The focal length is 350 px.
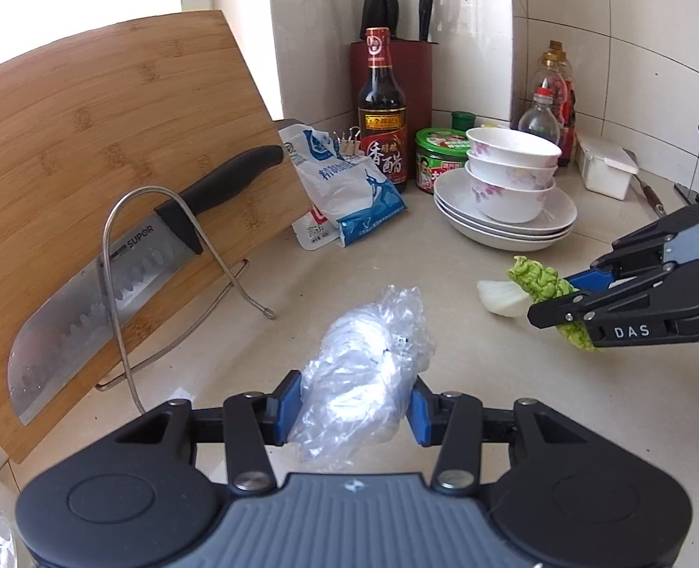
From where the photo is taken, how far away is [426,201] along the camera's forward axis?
473 mm

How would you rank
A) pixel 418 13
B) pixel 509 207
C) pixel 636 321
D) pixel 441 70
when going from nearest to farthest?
pixel 636 321, pixel 509 207, pixel 418 13, pixel 441 70

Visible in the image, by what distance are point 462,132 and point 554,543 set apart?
21.66 inches

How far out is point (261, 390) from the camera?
9.60 inches

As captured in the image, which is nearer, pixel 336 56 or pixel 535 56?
pixel 336 56

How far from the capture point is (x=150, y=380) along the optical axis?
0.827 ft

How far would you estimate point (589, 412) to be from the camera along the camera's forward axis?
19.8 cm

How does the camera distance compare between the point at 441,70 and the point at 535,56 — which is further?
the point at 535,56

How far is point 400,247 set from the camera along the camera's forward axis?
0.383 metres

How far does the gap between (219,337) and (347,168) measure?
0.241 metres

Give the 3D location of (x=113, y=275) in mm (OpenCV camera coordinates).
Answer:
(-156, -7, 192)

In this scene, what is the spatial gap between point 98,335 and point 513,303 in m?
0.310

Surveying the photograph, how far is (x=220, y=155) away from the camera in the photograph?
26.9cm

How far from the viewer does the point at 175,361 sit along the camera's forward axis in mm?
268

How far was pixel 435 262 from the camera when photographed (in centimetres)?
35.7

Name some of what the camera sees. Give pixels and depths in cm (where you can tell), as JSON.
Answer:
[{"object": "knife", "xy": [125, 267], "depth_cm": 19.9}, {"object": "bamboo cutting board", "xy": [102, 137], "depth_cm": 18.7}, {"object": "leaf", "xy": [534, 281], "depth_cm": 21.1}, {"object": "crumpled clear plastic bag", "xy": [362, 360]}, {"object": "salt bag", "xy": [344, 188], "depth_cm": 38.2}, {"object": "beige counter", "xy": [358, 281], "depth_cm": 33.9}]

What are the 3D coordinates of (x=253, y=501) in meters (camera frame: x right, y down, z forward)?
(-0.017, 0.038, 0.050)

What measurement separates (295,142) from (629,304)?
0.355 m
